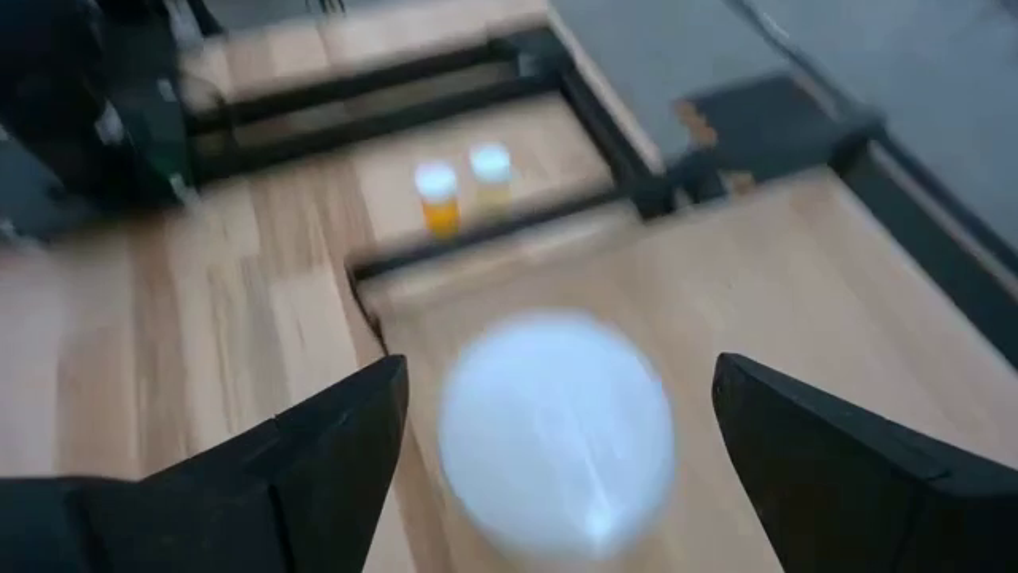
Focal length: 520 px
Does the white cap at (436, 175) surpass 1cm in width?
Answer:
yes
